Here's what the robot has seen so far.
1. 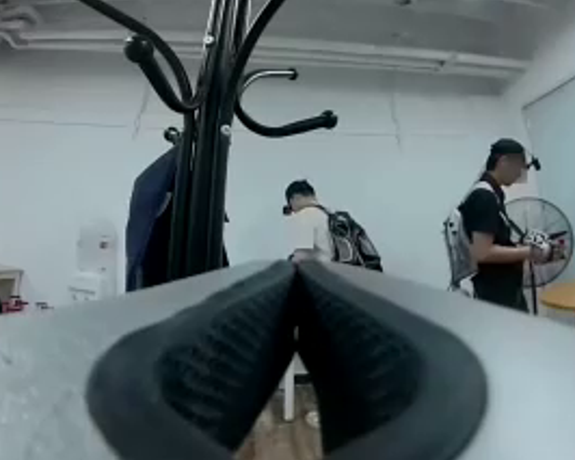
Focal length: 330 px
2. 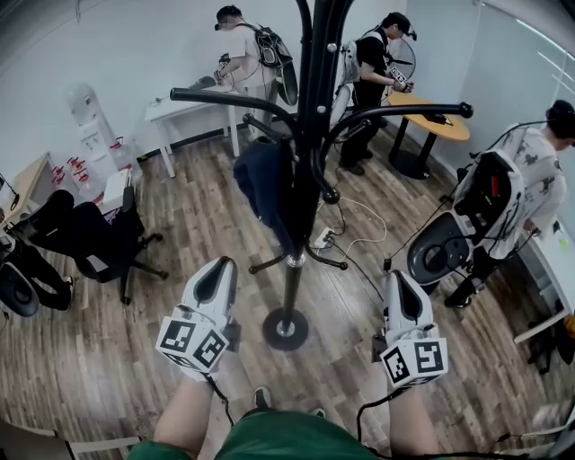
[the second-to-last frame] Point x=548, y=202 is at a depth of 268 centimetres.
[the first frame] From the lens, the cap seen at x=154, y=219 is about 34 centimetres away.
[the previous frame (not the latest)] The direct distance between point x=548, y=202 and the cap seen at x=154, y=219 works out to 349 centimetres.
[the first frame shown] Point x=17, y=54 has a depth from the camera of 263 centimetres.
